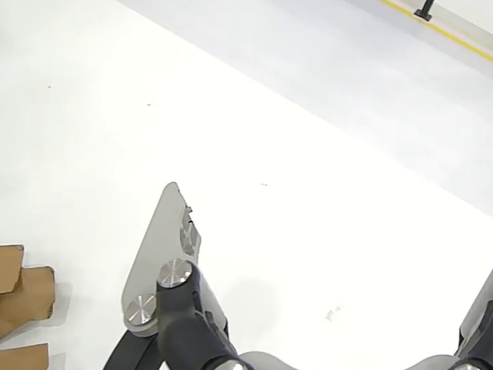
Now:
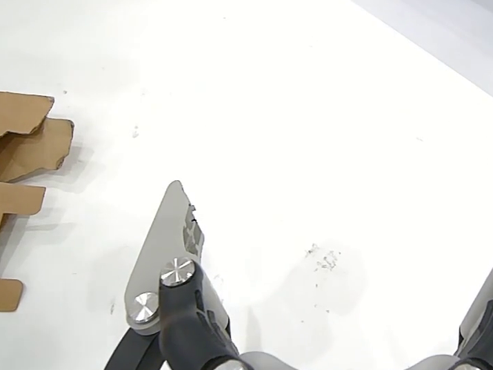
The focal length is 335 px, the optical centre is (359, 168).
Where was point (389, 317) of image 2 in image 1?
out of view
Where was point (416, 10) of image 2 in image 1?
[293, 17]
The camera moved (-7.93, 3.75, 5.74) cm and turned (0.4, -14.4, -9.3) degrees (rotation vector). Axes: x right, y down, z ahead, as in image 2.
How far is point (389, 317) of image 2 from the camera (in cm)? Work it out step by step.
Match in image 1: out of view, so can't triangulate
Depth by eye ~ 23.6 cm
